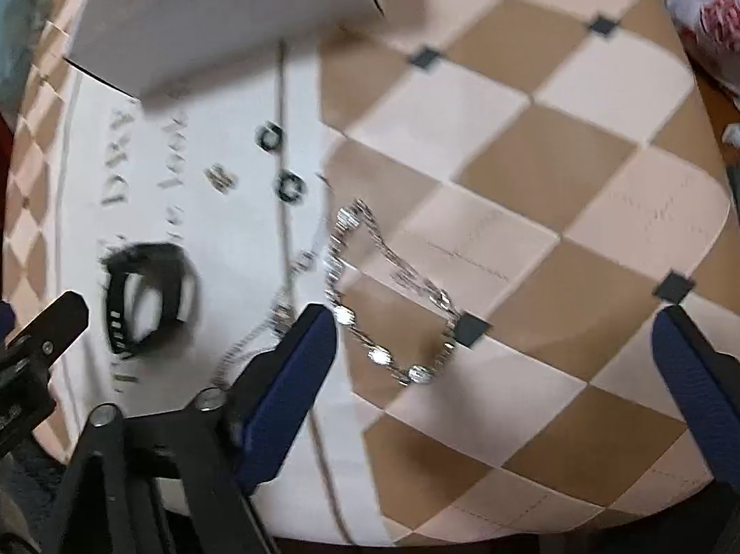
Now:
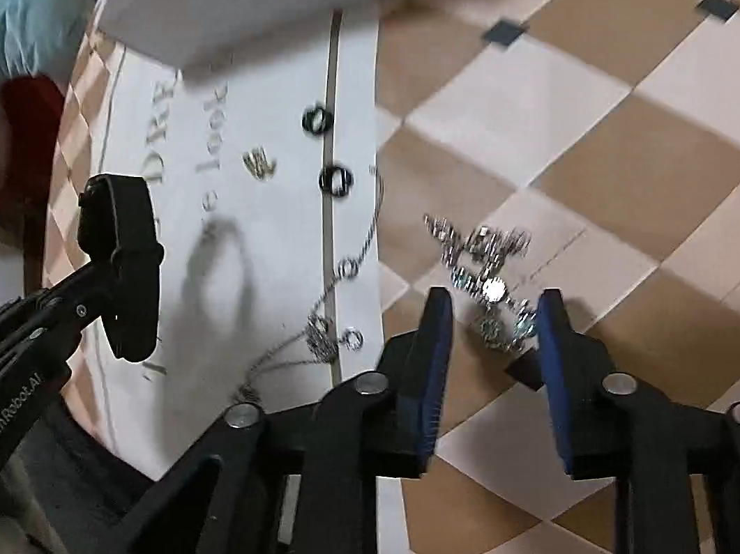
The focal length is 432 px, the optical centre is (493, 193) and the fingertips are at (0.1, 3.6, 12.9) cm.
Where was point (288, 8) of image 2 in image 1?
[239, 42]
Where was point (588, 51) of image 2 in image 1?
[493, 70]
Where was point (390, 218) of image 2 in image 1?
[338, 215]
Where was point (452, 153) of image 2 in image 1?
[387, 159]
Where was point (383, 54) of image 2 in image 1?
[324, 79]
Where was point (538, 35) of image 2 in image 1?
[452, 58]
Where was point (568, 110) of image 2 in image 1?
[479, 118]
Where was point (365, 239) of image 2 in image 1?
[317, 235]
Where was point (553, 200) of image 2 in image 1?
[469, 190]
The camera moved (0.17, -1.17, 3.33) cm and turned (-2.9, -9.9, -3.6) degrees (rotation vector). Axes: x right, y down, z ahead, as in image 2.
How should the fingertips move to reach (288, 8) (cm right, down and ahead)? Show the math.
Match in image 1: (239, 42)
Lens distortion: too large to triangulate
Estimated depth ~ 17.0 cm
Right of the camera ~ -9.5 cm
Down from the camera ~ -8.5 cm
Offset = (right, down, depth) - fingertips = (-9.5, -8.5, 17.0) - (0.1, 3.6, 12.9) = (-9.6, -12.1, 4.1) cm
Would the fingertips close on that exact spot? no
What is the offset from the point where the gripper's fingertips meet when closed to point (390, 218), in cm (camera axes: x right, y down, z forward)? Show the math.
Match in image 1: (338, 215)
Lens distortion: small
Without the rotation = (338, 215) rotated by (2.9, 9.9, 3.6) degrees = (418, 186)
Disparity in y = 186 - 218 = -32 px
Pixels from centre = 186 - 193 = -7 px
Depth = (focal length * move down - pixels from centre * move ahead) / disparity = (432 * (-1.17) - (-7) * 3.33) / (-32) = (-505.44 - (-23.31)) / (-32) = -482.13 / (-32) = 15.1 cm
Right of the camera = (x - centre x) * depth / focal length = (390 - 493) * 15.1 / 432 = -3.6 cm
Down from the camera = (y - centre y) * depth / focal length = (218 - 193) * 15.1 / 432 = 0.9 cm
Offset = (right, down, depth) - fingertips = (-3.6, 0.9, 15.1) - (0.1, 3.6, 12.9) = (-3.7, -2.7, 2.2) cm
Would the fingertips close on that exact spot? no
